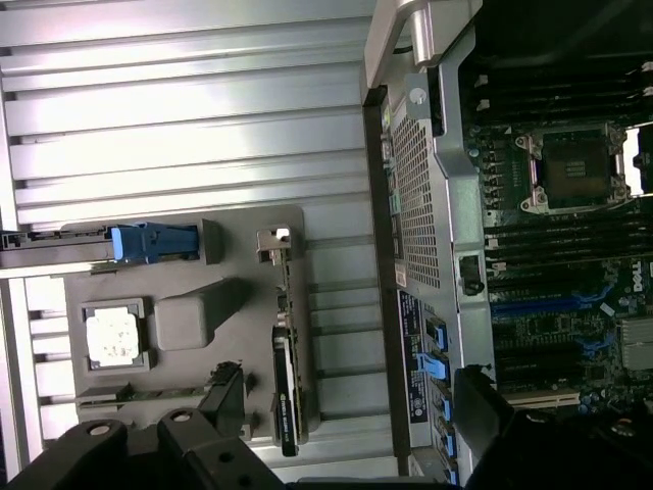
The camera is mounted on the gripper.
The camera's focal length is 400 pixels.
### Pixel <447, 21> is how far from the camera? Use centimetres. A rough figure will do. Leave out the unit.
20

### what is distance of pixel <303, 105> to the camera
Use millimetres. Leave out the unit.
364

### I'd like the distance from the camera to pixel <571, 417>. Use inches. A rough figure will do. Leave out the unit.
14

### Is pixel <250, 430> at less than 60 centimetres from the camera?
yes

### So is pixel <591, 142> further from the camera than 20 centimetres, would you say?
yes

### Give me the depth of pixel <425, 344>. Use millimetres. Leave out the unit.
347

